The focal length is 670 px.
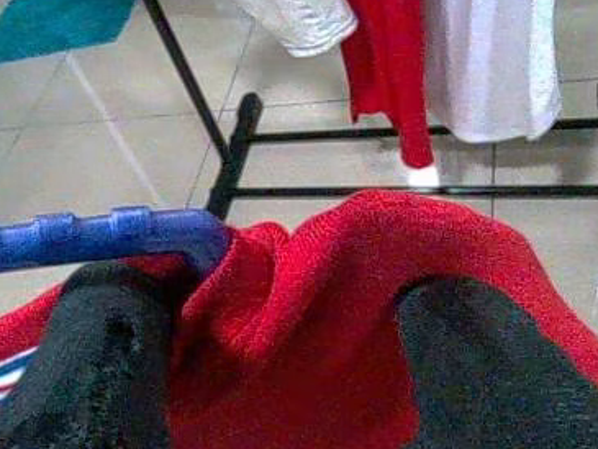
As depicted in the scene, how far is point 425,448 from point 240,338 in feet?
0.094

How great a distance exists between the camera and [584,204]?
964 millimetres

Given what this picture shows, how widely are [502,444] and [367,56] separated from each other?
2.632 ft

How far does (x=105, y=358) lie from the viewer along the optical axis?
0.218 feet

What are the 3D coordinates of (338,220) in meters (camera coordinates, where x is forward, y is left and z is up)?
(0.092, -0.005, 0.001)

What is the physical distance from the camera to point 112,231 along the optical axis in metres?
0.083

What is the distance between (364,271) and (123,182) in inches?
43.86

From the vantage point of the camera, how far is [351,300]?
0.318 ft

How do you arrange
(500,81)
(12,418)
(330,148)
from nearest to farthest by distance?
(12,418) → (500,81) → (330,148)

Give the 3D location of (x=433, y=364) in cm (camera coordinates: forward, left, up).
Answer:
(8.5, -1.7, -1.8)

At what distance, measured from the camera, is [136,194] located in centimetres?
113.2

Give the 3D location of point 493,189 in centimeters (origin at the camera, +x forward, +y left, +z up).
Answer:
(100.1, -28.5, 5.2)

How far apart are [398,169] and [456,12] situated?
29.8 cm

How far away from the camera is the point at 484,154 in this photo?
3.464 ft

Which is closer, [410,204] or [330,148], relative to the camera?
[410,204]

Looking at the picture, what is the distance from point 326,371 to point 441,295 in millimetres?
24

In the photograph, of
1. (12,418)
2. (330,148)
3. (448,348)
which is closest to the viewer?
(12,418)

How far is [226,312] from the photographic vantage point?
0.091 metres

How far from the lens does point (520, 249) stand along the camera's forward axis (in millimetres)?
104

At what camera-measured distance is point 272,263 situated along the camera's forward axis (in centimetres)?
9.4

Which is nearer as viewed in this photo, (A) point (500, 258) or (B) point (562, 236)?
(A) point (500, 258)

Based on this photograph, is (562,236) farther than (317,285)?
Yes

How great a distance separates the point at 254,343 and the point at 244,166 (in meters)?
1.029
